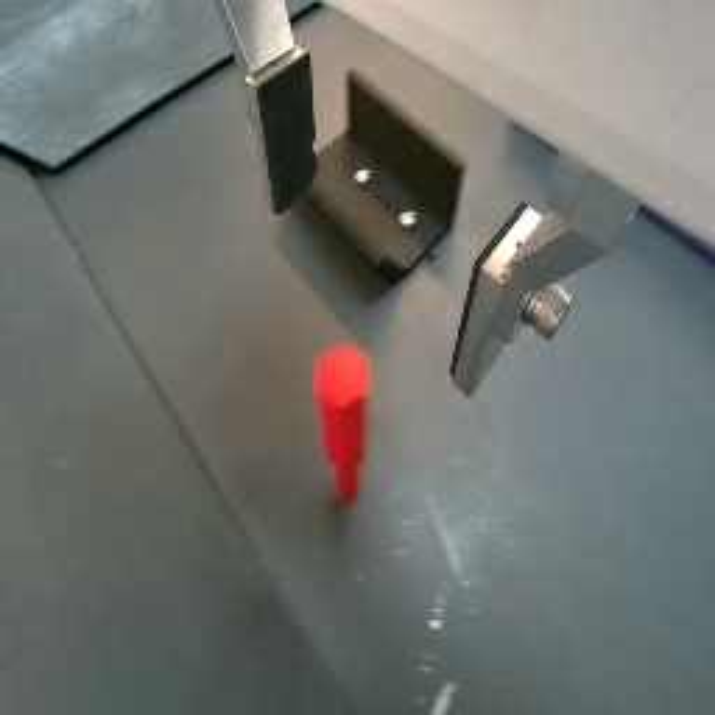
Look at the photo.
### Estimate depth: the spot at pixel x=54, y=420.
8.8 in.

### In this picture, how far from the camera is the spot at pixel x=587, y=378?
11.4 in.

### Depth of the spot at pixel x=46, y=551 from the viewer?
7.1 in.

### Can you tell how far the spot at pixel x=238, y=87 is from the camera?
16.6 in.

